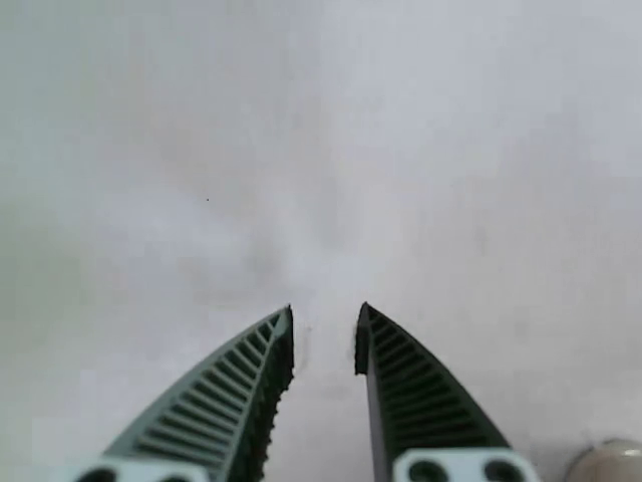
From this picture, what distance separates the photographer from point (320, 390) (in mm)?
187

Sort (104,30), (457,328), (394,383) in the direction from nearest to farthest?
1. (394,383)
2. (104,30)
3. (457,328)

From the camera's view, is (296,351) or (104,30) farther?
(296,351)

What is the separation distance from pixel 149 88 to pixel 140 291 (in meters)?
0.07

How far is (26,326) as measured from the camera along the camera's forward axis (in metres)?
0.17

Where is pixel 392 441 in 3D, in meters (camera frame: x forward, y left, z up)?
(0.082, -0.015, -0.037)

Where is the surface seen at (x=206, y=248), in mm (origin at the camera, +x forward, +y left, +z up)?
(162, 37, -5)

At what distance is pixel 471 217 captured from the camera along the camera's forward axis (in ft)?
0.53

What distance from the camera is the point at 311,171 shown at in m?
0.15

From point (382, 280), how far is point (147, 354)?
0.312ft

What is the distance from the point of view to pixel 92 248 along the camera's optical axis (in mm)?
161

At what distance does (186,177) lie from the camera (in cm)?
15.2

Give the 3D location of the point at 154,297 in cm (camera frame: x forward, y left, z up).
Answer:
(16.9, 5.7, -2.3)

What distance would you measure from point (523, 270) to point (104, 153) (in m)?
0.15

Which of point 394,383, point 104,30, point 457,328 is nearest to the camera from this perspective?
point 394,383

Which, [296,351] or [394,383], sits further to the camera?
[296,351]

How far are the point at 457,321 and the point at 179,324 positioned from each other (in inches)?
4.20

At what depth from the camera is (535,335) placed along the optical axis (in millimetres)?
179

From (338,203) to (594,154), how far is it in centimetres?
8.7

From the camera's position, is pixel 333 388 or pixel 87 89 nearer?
pixel 87 89

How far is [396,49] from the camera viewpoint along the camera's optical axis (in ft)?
0.46

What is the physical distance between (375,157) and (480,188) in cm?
3.8

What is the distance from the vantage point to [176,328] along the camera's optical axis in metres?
0.17
